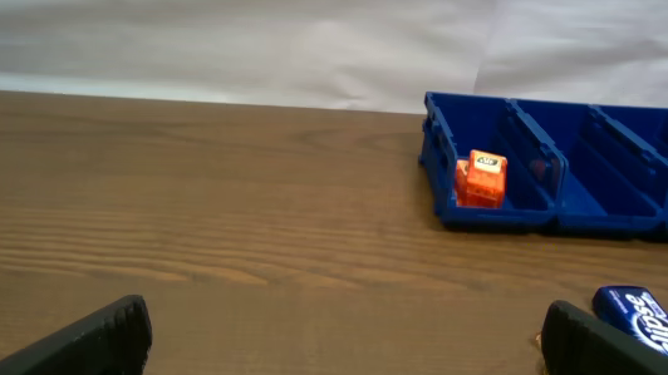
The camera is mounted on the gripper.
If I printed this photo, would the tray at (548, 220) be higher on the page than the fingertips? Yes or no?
Yes
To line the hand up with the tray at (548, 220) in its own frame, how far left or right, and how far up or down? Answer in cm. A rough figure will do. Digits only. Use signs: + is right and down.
18, 13
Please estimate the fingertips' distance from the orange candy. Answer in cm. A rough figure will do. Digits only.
33
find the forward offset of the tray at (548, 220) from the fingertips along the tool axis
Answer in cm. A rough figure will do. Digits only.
26
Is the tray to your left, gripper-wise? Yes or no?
No
